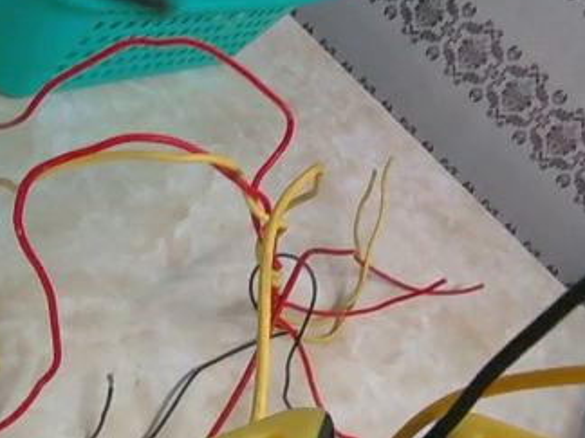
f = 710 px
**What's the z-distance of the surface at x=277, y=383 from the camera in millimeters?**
380mm

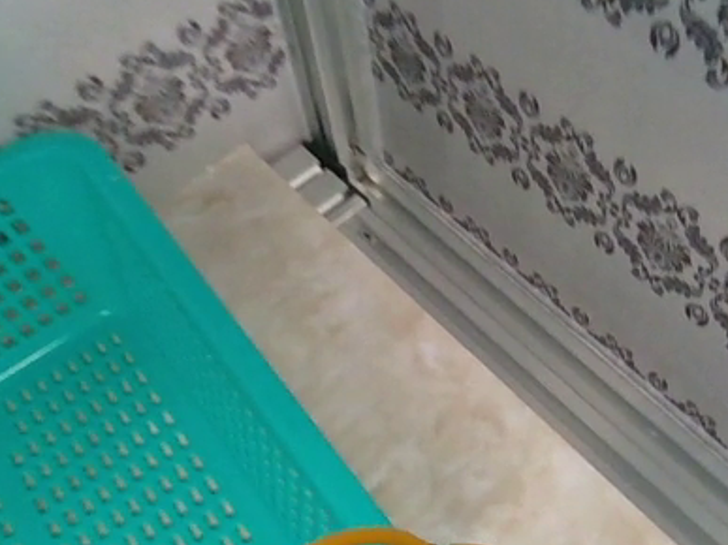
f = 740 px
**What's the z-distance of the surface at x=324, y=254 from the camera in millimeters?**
445mm

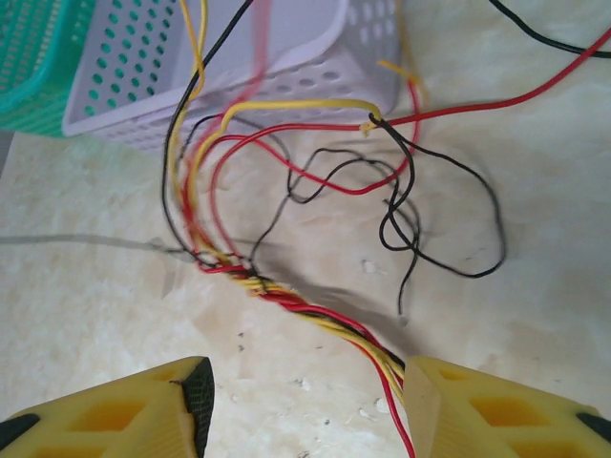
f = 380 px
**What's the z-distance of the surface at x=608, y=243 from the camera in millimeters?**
155mm

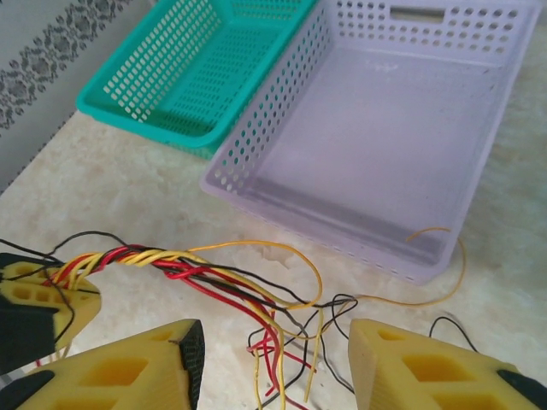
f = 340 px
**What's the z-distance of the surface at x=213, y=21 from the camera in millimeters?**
601mm

